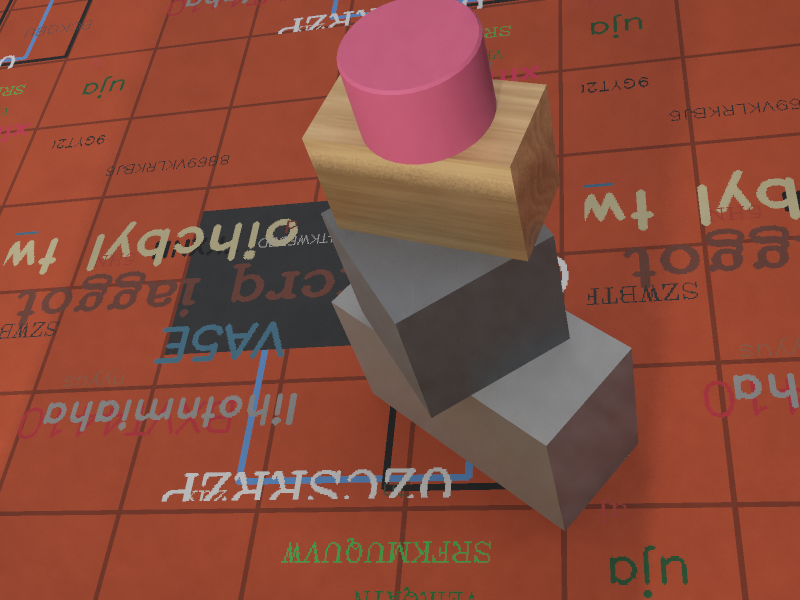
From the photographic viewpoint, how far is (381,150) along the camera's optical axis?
225 mm

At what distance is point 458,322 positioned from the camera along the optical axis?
0.827ft

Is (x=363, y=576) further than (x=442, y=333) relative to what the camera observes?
Yes

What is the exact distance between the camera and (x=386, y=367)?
31.6 cm

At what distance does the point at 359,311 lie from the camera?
0.997ft

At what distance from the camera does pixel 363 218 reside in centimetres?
25.6

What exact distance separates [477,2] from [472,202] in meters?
0.263

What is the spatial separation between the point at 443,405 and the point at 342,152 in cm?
7.8

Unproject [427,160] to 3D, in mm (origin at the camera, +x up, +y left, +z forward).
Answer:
(31, -6, 222)

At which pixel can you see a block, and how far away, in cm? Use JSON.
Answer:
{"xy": [450, 192], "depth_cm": 23.3}

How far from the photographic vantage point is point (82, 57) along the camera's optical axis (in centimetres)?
51.3

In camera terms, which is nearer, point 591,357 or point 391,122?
point 391,122

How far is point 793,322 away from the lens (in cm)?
33.0

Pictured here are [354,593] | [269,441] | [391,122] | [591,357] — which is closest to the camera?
[391,122]

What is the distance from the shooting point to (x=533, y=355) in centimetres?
27.8

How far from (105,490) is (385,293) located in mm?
159

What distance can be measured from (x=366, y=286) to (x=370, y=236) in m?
0.013

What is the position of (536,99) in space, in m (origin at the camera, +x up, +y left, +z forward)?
(0.046, -0.031, 0.229)
